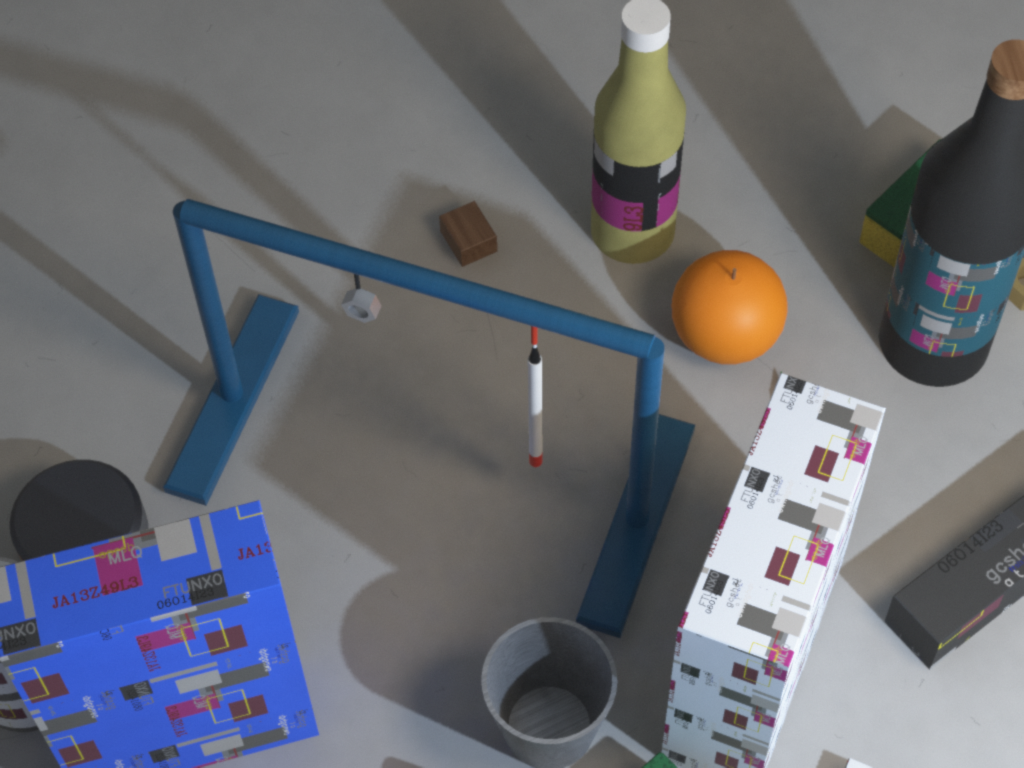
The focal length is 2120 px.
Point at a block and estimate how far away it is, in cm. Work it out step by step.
Pixel: (468, 233)
Endpoints: (454, 209), (482, 257)
Apparent size = sqrt((482 - 454)^2 + (257 - 209)^2) = 56 px
Real size ≈ 4.0 cm
Distance from the camera = focal length * real size / apparent size = 2120 * 4.0 / 56 = 151.4 cm
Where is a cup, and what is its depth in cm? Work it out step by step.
Pixel: (549, 689)
Endpoints: (511, 750), (579, 624)
Apparent size = sqrt((579 - 511)^2 + (750 - 624)^2) = 143 px
Real size ≈ 8.5 cm
Distance from the camera = focal length * real size / apparent size = 2120 * 8.5 / 143 = 126.0 cm
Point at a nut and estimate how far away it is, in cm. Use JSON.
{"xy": [361, 305], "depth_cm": 124.6}
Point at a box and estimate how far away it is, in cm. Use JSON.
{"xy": [768, 577], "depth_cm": 114.5}
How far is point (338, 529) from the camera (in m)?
1.388
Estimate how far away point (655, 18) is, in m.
1.305
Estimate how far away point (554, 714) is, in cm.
131.7
